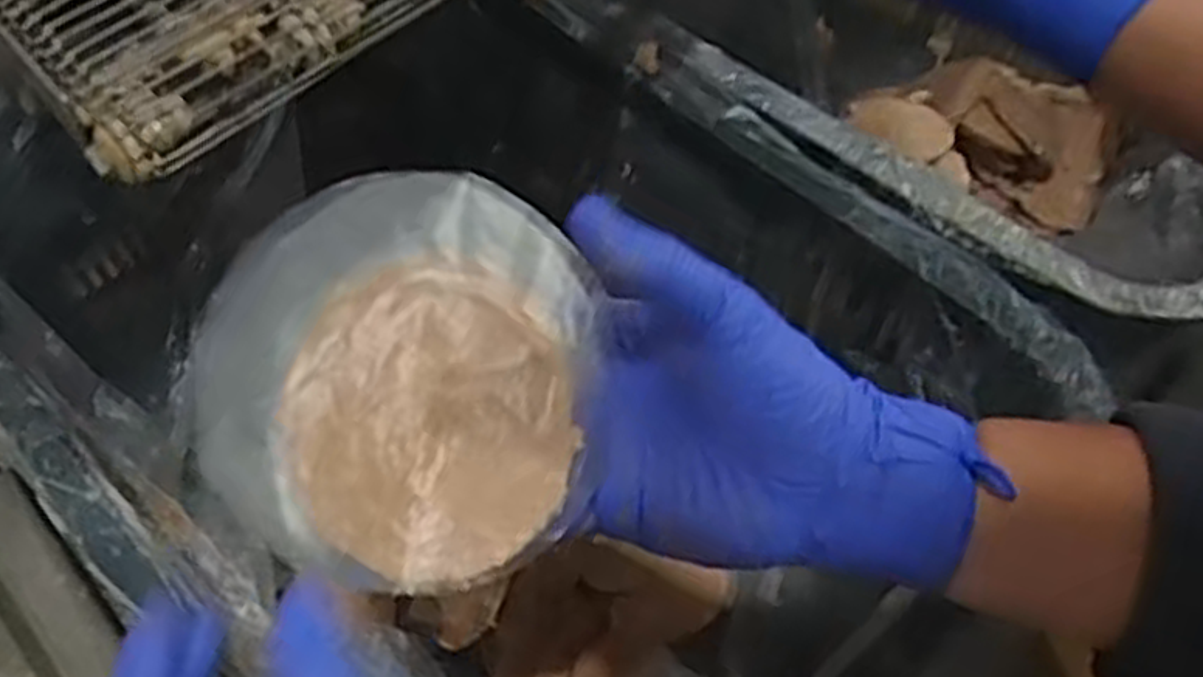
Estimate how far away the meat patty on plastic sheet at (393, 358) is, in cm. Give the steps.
Endpoints: (393, 172), (393, 593)
True size ≈ 12.5 cm
Apparent size = 593 - 172 = 421 px
Focal length ≈ 1100 px
Depth = focal length × true size / apparent size = 1100 × 12.5 / 421 = 32.7 cm
